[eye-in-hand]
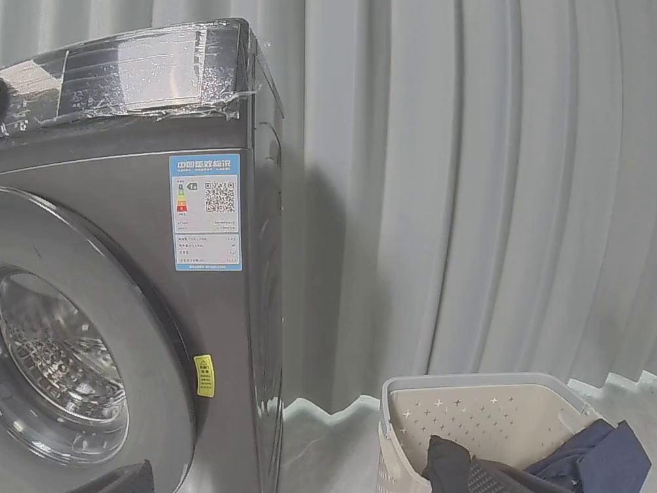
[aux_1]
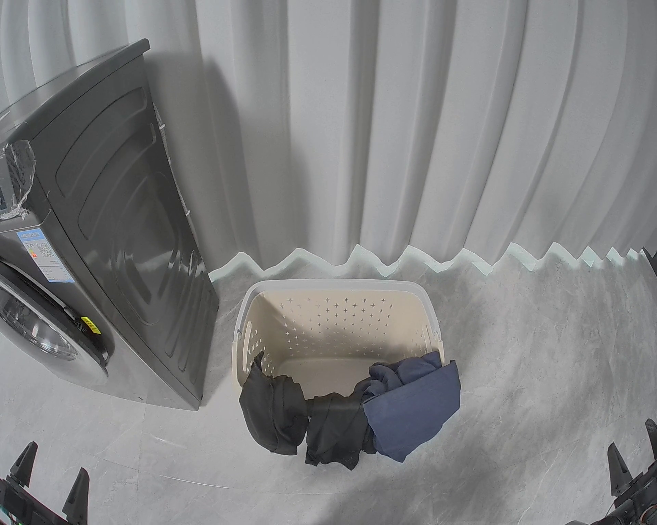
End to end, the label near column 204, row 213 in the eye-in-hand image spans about 11 cm.
